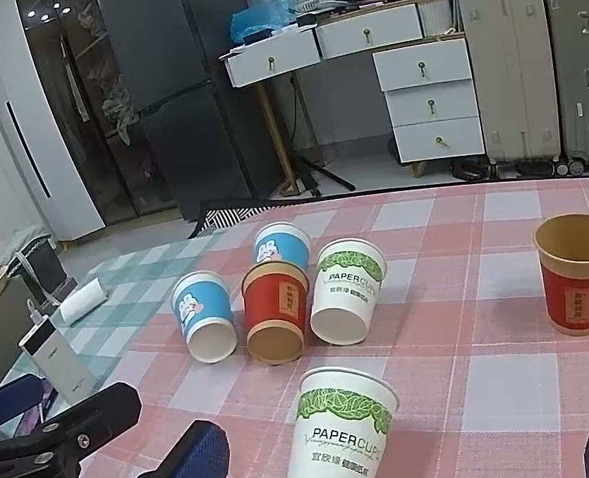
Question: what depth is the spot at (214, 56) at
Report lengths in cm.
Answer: 186.7 cm

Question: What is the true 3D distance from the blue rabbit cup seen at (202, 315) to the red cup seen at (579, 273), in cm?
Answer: 35.6 cm

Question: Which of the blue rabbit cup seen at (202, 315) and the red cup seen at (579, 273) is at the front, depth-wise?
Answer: the red cup

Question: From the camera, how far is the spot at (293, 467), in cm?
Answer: 24.7 cm

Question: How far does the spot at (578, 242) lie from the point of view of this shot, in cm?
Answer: 30.7 cm

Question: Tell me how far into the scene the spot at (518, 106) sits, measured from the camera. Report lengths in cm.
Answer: 140.8 cm

